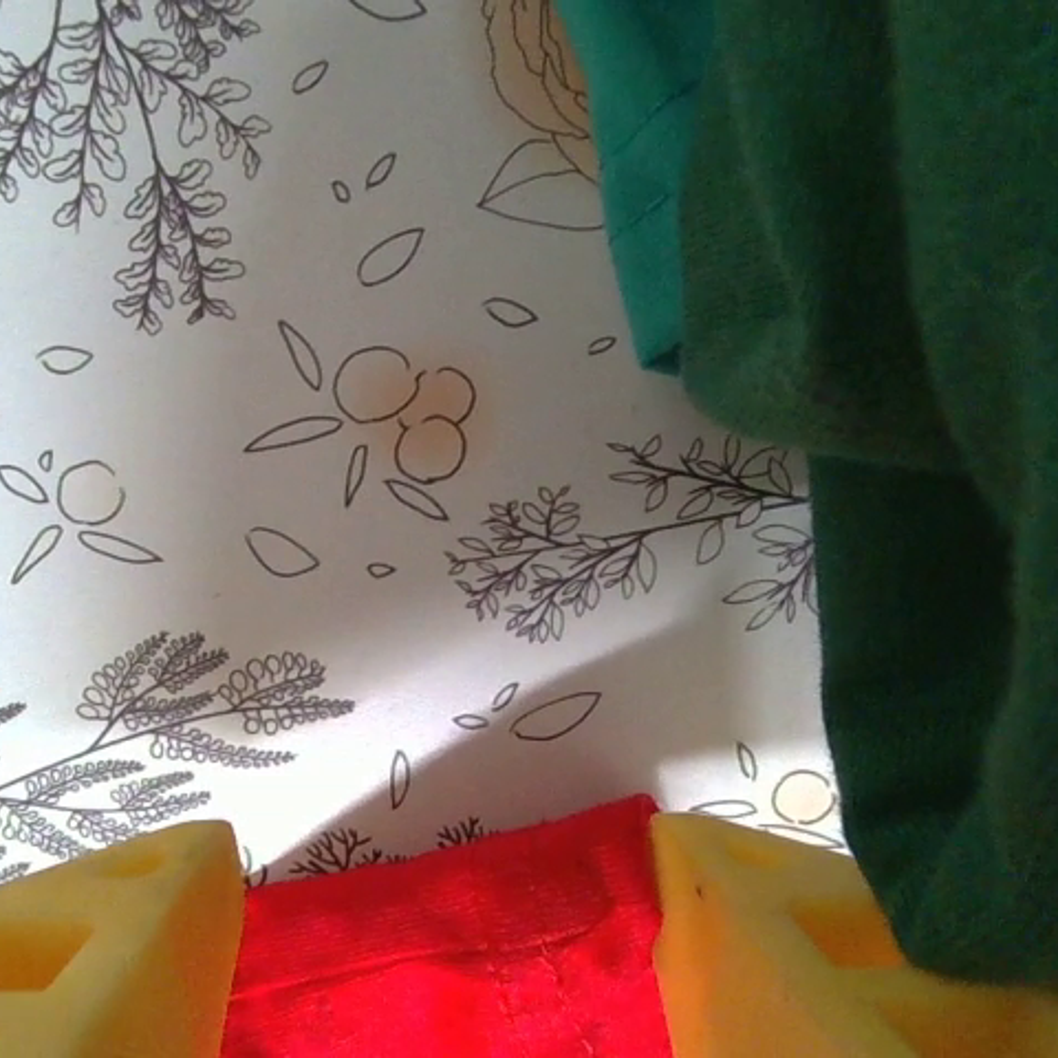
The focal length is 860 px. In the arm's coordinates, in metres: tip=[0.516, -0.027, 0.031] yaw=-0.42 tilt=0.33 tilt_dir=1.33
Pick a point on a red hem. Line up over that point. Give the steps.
Red hem: at (448, 937)
Where the gripper would land: (447, 803)
Offset right in the picture ≈ 0.000 m
Offset up in the picture ≈ -0.012 m
Picture right, in the arm's axes = (cos(yaw), sin(yaw)) = (cos(-0.42), sin(-0.42)) = (0.913, -0.408)
Picture up, in the arm's axes = (-sin(yaw), cos(yaw)) = (0.408, 0.913)
Move = offset right × picture right + offset up × picture up = 0.000 × (0.913, -0.408) + (-0.012) × (0.408, 0.913) = (-0.005, -0.011) m
Target = tip + move = (0.516, -0.027) + (-0.005, -0.011) = (0.511, -0.038) m
Length of the move = √((-0.005)² + (-0.011)²) = 0.012 m
Lined up to begin with (within 0.02 m)? 0.012 < 0.02, so yes
